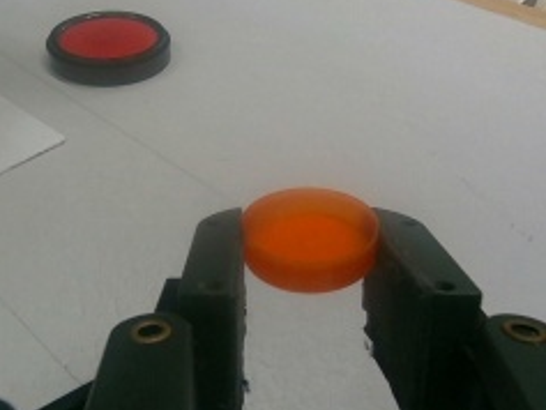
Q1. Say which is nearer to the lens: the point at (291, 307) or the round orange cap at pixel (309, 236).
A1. the round orange cap at pixel (309, 236)

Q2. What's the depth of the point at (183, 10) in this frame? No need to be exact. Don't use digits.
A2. thirty-five centimetres

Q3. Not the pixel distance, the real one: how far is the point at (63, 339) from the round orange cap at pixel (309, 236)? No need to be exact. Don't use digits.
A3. eleven centimetres

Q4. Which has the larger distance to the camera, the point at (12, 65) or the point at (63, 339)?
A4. the point at (12, 65)

